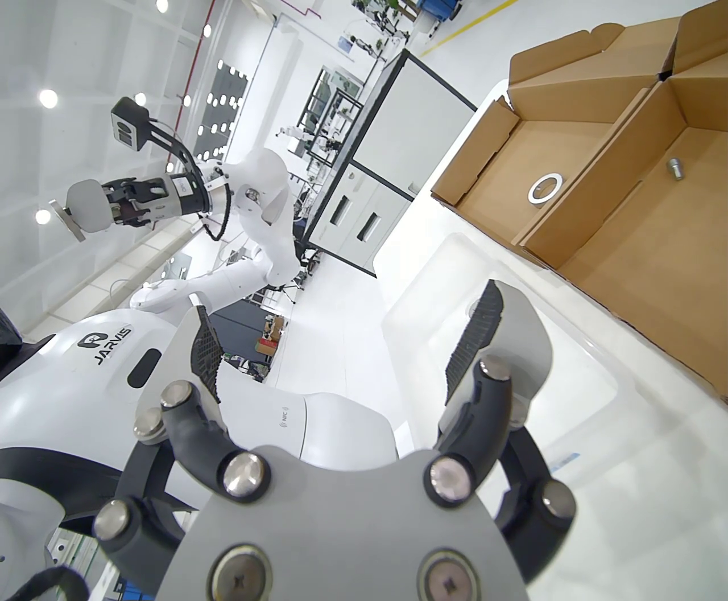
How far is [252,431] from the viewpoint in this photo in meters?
0.41

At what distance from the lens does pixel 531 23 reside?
1.87 meters

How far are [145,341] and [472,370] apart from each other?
0.47 metres

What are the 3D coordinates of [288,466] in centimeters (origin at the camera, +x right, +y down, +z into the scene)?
(-1.3, 3.9, 6.0)

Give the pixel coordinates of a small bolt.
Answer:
[675,169]

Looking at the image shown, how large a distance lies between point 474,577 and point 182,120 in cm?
728.8

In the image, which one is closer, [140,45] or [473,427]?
[473,427]

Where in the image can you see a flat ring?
[546,188]

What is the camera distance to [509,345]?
78mm

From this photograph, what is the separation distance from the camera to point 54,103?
3.24m

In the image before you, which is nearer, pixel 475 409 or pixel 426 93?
pixel 475 409

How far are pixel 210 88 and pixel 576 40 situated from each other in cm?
680.2

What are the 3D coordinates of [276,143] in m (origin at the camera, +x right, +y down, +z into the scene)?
(-1.536, -3.160, 5.773)

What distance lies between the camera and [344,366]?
2.71 meters

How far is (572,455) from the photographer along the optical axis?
236mm

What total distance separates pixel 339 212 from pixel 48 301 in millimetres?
6241

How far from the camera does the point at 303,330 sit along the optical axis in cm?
448.7

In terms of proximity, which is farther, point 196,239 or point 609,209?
point 196,239

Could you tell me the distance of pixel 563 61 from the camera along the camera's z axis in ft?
1.52
